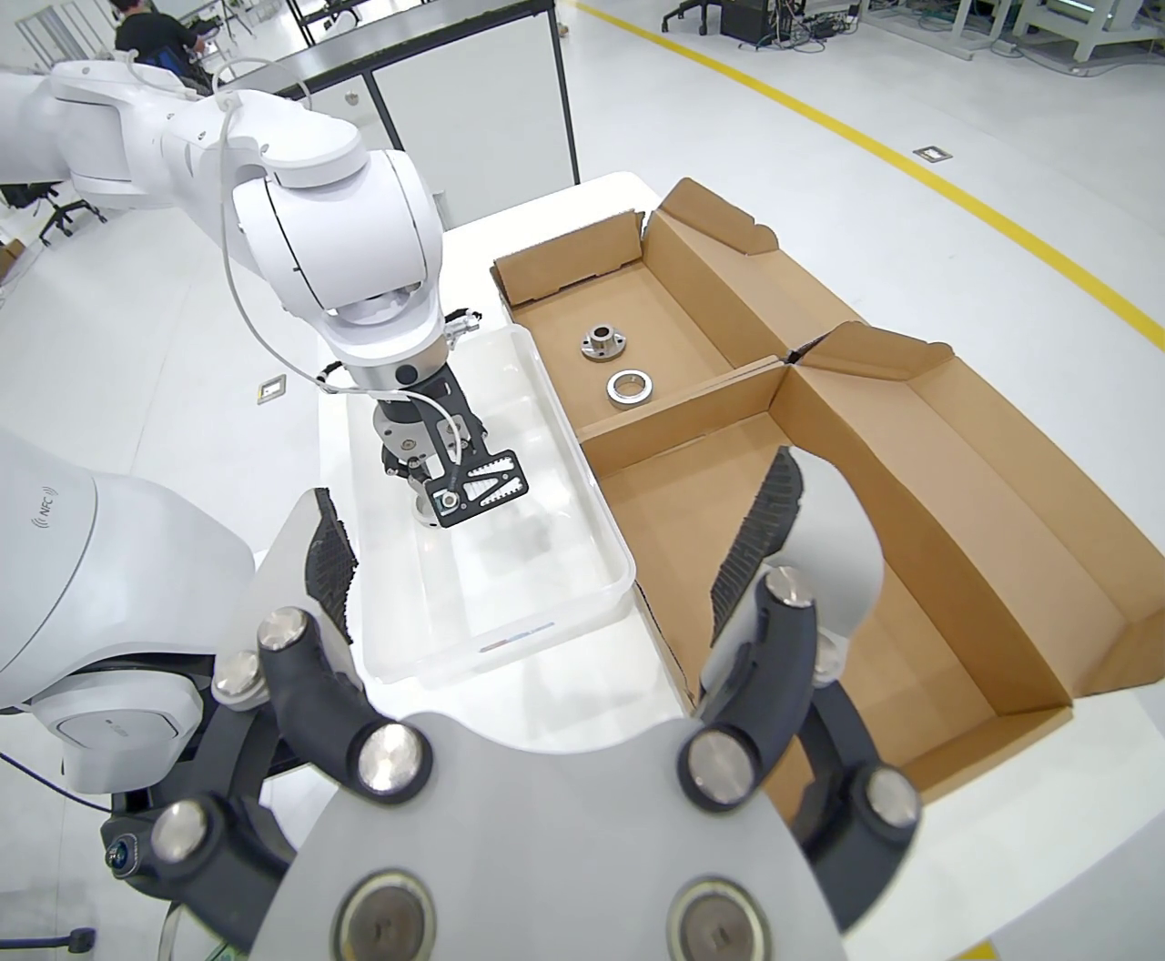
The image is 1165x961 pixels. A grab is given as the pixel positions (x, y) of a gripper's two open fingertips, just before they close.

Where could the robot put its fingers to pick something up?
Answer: [[583, 332], [621, 358]]

